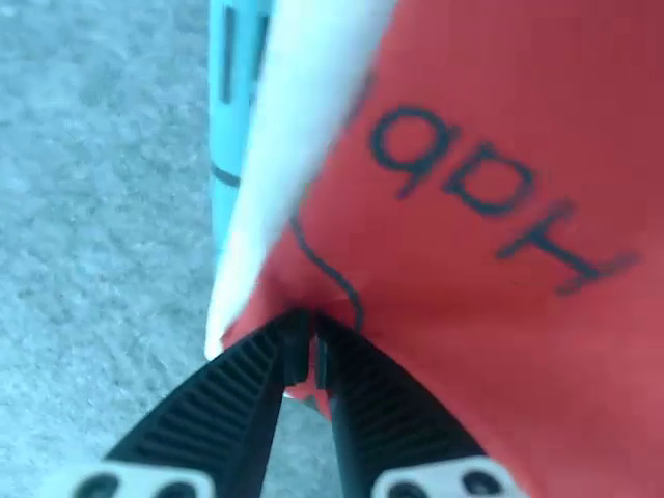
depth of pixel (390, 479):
74 millimetres
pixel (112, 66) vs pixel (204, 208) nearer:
Pixel (112, 66)
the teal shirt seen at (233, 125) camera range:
97 millimetres
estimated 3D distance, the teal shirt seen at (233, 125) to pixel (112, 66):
40 millimetres
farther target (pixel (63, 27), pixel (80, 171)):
Pixel (80, 171)
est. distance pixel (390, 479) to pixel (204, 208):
90 millimetres
